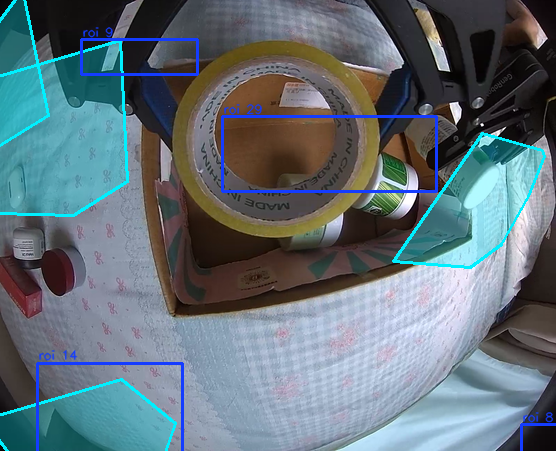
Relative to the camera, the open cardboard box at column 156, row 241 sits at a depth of 4.2 inches.
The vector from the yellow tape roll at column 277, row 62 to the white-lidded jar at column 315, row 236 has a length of 5.3 inches.
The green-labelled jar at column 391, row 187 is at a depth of 7.1 inches.
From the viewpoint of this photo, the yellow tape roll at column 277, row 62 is 2.8 inches away.
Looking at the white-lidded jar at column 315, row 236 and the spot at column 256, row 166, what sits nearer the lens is the white-lidded jar at column 315, row 236.
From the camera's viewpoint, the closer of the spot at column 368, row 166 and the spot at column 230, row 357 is the spot at column 368, row 166.
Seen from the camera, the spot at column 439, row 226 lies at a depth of 8.6 inches.
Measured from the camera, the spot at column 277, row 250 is 8.0 inches away.
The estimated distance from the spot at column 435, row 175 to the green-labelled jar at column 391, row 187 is 4.3 inches.
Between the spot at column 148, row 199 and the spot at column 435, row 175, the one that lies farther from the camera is the spot at column 435, row 175.
